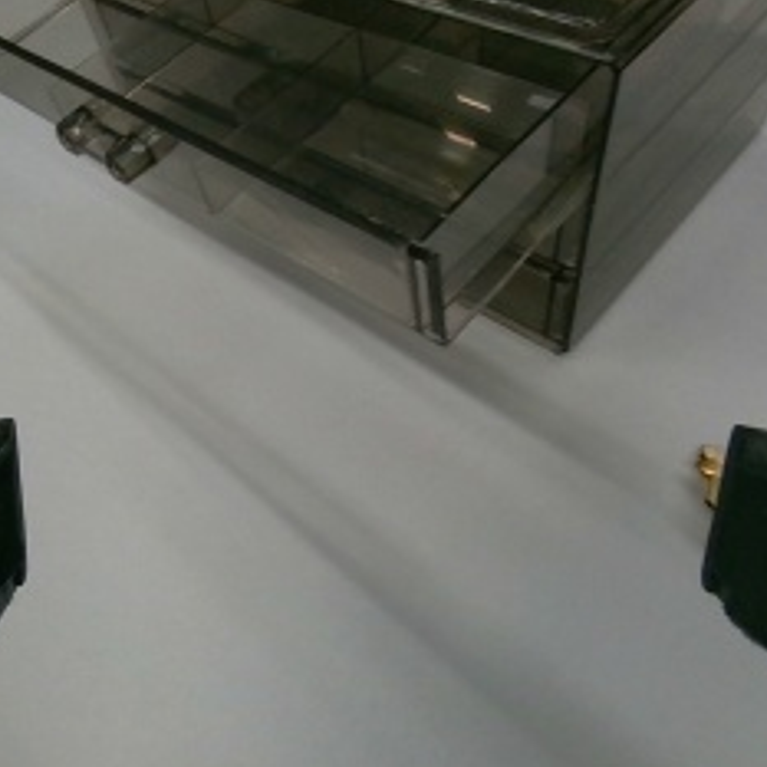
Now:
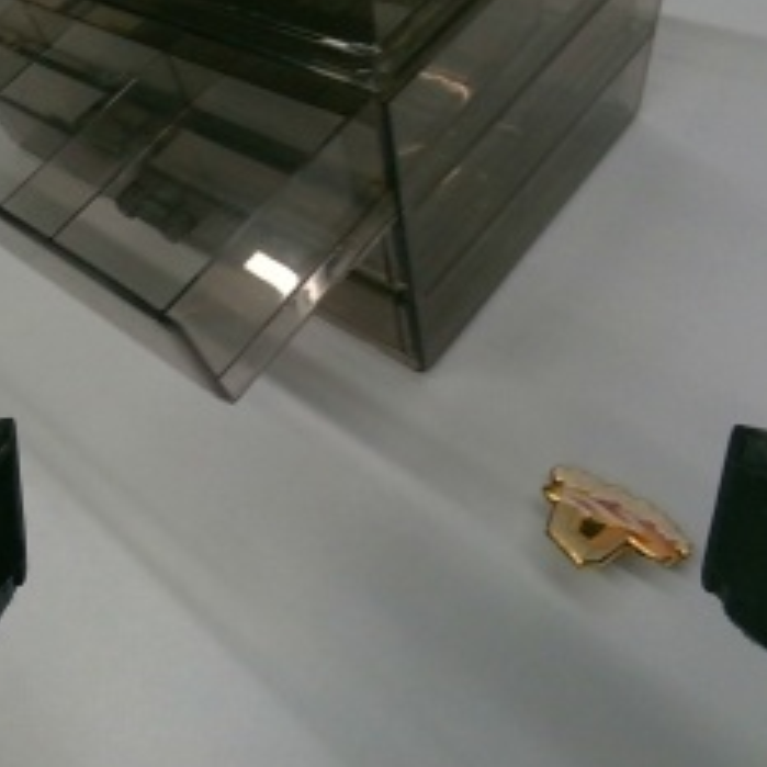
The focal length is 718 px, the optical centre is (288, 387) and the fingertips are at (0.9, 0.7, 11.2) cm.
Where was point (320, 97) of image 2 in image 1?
[533, 72]
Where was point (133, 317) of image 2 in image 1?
[367, 252]
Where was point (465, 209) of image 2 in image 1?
[634, 194]
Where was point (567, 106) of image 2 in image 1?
[718, 113]
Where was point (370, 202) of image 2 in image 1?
[564, 176]
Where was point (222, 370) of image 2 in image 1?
[444, 307]
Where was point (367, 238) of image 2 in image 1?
[565, 207]
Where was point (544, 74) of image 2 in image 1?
[714, 74]
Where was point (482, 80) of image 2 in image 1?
[669, 71]
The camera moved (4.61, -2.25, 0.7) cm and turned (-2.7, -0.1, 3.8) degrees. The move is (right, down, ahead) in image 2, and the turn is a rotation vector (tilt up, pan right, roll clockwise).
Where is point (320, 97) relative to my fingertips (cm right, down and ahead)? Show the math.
Same point in image 1: (533, 72)
Lens distortion: small
Corrected for the turn = (533, 72) rotated by (2.7, 0.1, -3.8) degrees = (517, 14)
Parallax in x = 517 - 320 = 197 px
Pixels from centre = 517 - 288 = 229 px
Depth = (focal length * move right - pixels from centre * move ahead) / parallax = (718 * 4.61 - 229 * 0.7) / 197 = (3309.98 - 160.3) / 197 = 3149.68 / 197 = 16.0 cm
Right of the camera = (x - centre x) * depth / focal length = (320 - 288) * 16.0 / 718 = 0.7 cm
Down from the camera = (y - centre y) * depth / focal length = (97 - 387) * 16.0 / 718 = -6.5 cm
From the fingertips = (right, down, depth) - fingertips = (0.7, -6.5, 16.0) - (0.9, 0.7, 11.2) = (-0.2, -7.2, 4.8) cm
Is that point where the fingertips would close? no
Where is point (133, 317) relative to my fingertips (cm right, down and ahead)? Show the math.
Same point in image 1: (367, 252)
Lens distortion: small
Corrected for the turn = (367, 252) rotated by (2.7, 0.1, -3.8) degrees = (359, 212)
Parallax in x = 359 - 133 = 226 px
Pixels from centre = 359 - 288 = 71 px
Depth = (focal length * move right - pixels from centre * move ahead) / parallax = (718 * 4.61 - 71 * 0.7) / 226 = (3309.98 - 49.7) / 226 = 3260.28 / 226 = 14.4 cm
Right of the camera = (x - centre x) * depth / focal length = (133 - 288) * 14.4 / 718 = -3.1 cm
Down from the camera = (y - centre y) * depth / focal length = (317 - 387) * 14.4 / 718 = -1.4 cm
From the fingertips = (right, down, depth) - fingertips = (-3.1, -1.4, 14.4) - (0.9, 0.7, 11.2) = (-4.0, -2.1, 3.2) cm
Is that point where the fingertips would close? no
